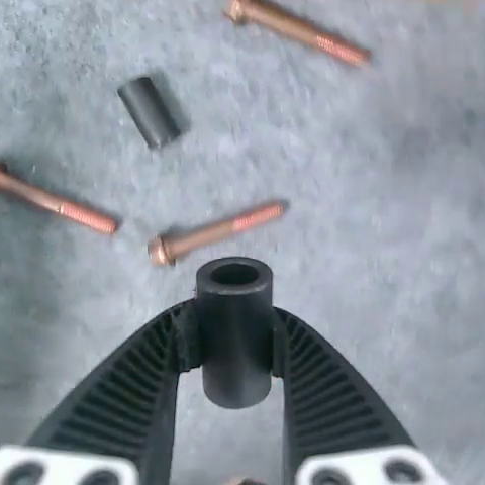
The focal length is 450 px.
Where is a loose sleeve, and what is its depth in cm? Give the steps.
Location: (150, 112)
Edge pixels: (134, 120), (164, 103)
Size in pixels = sqrt((164 - 134)^2 + (120 - 103)^2) = 34 px
Actual size ≈ 1.7 cm
Distance from the camera = focal length * actual size / size in pixels = 450 * 1.7 / 34 = 22.5 cm
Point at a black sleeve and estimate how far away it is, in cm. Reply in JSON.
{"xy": [234, 288], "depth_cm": 11.5}
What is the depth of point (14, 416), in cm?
27.7
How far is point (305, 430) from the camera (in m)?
0.087
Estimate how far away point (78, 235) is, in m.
0.254
